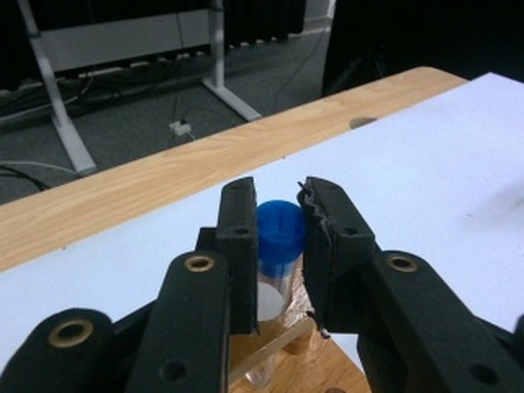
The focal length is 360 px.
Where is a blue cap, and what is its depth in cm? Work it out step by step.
Location: (280, 215)
Edge pixels: (280, 200), (280, 277)
Span in the image = 277 - 200 = 77 px
True span ~ 2.0 cm
Distance from the camera = focal length * true span / span in the image = 360 * 2.0 / 77 = 9.4 cm
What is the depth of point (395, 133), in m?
0.38
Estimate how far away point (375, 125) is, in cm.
38.8
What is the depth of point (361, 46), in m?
1.36
